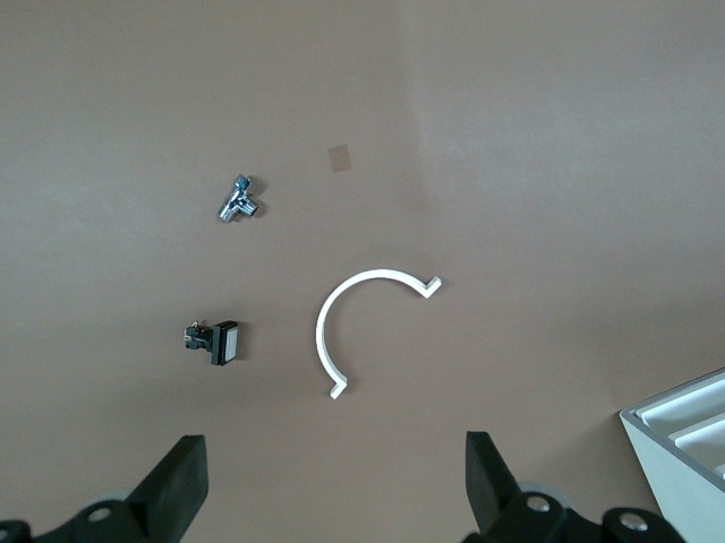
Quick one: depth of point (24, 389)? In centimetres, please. 57.3 centimetres.
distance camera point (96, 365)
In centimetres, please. 56.9 centimetres.
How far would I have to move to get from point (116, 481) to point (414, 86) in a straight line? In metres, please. 0.643 metres.
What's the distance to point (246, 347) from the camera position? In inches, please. 22.2 inches.
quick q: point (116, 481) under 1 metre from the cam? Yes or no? Yes.
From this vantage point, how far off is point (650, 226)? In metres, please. 0.538 metres.
